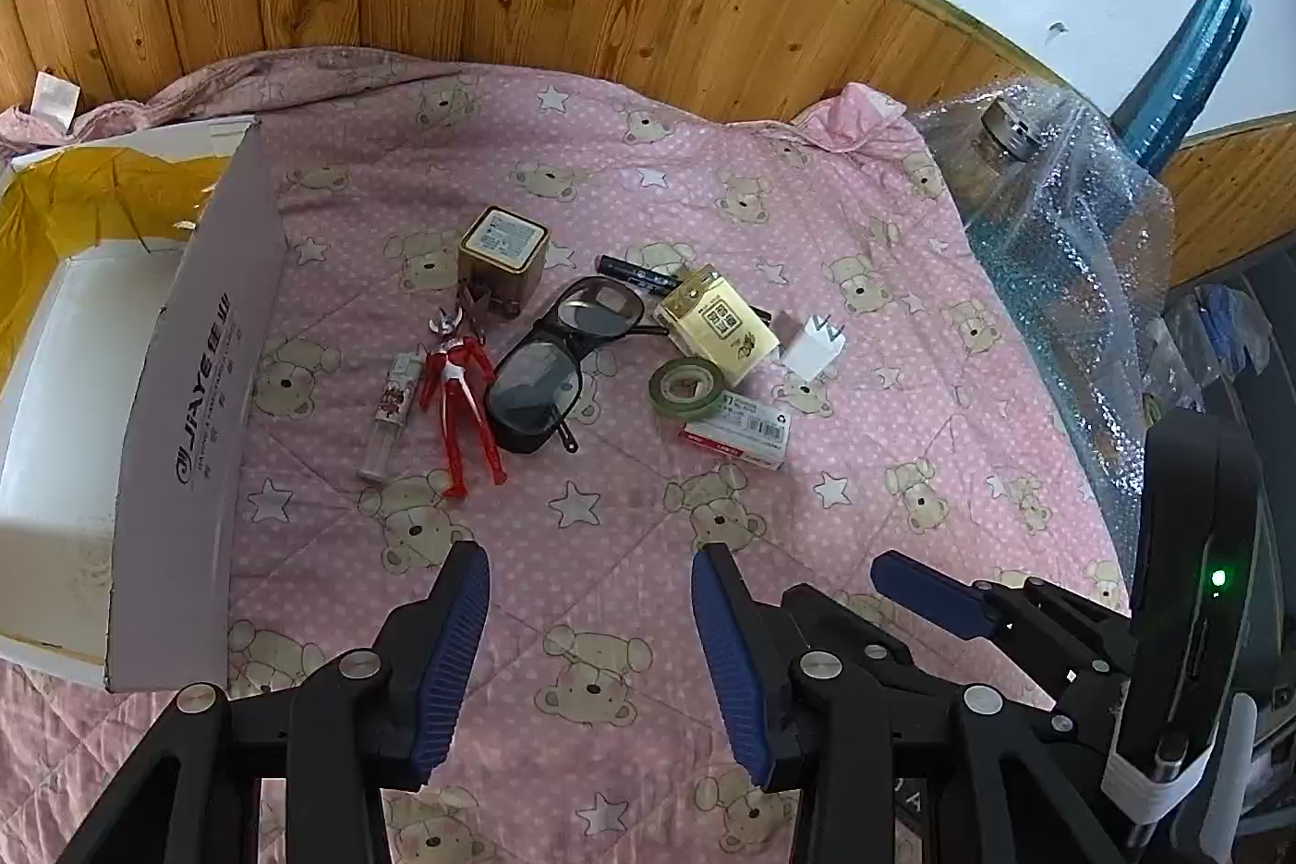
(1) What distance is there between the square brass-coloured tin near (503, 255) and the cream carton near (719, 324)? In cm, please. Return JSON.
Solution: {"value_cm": 14.7}
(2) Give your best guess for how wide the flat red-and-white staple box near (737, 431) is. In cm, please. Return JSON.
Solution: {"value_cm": 4.0}
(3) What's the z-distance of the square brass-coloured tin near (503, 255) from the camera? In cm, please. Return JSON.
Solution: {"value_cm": 33.3}
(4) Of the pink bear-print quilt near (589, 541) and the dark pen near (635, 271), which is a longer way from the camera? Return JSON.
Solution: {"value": "dark pen"}
